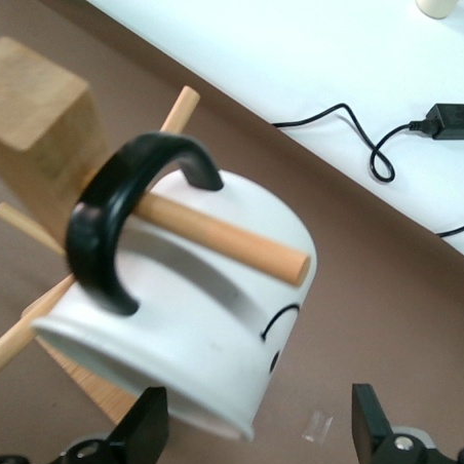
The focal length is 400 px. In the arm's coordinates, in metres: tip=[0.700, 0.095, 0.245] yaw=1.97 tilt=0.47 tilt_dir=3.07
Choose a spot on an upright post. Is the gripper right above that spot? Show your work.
Upright post: pixel (26, 112)
Spot straight below the gripper: (260, 401)
Error right in the image ≈ -0.074 m
Error up in the image ≈ 0.070 m
Image right, in the arm's axes = (cos(yaw), sin(yaw)) = (cos(1.97), sin(1.97)) = (-0.389, 0.921)
Image up, in the arm's axes = (-sin(yaw), cos(yaw)) = (-0.921, -0.389)
Move = error right * image right + error up * image up = -0.074 * (-0.389, 0.921) + 0.070 * (-0.921, -0.389) = (-0.036, -0.095) m
Goal = tip + move = (0.700, 0.095) + (-0.036, -0.095) = (0.664, 0.000) m
Length of the move = sqrt((-0.036)^2 + (-0.095)^2) = 0.102 m
Lined up (within 0.02 m)? 0.102 >= 0.02, so no
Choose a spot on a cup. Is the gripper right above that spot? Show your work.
Cup: pixel (191, 317)
Spot straight below the gripper: (260, 401)
Error right in the image ≈ -0.030 m
Error up in the image ≈ 0.027 m
Image right, in the arm's axes = (cos(yaw), sin(yaw)) = (cos(1.97), sin(1.97)) = (-0.389, 0.921)
Image up, in the arm's axes = (-sin(yaw), cos(yaw)) = (-0.921, -0.389)
Move = error right * image right + error up * image up = -0.030 * (-0.389, 0.921) + 0.027 * (-0.921, -0.389) = (-0.013, -0.038) m
Goal = tip + move = (0.700, 0.095) + (-0.013, -0.038) = (0.687, 0.057) m
Length of the move = sqrt((-0.013)^2 + (-0.038)^2) = 0.040 m
Lined up (within 0.02 m)? 0.040 >= 0.02, so no
